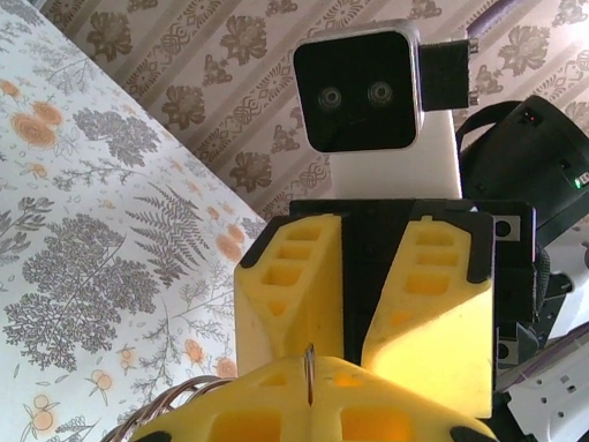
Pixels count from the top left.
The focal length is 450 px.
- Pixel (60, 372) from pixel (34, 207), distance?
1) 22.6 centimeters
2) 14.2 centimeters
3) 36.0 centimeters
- 2)
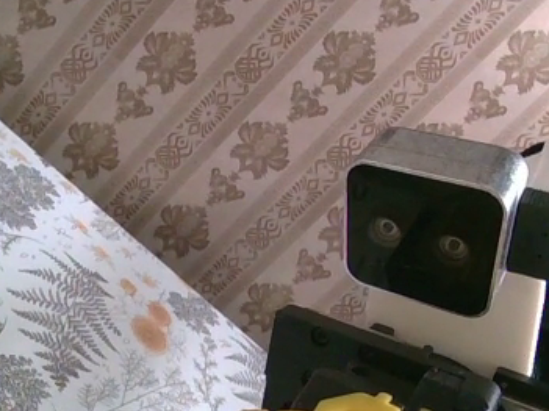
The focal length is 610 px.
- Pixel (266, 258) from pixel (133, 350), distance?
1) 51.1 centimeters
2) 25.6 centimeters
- 2)
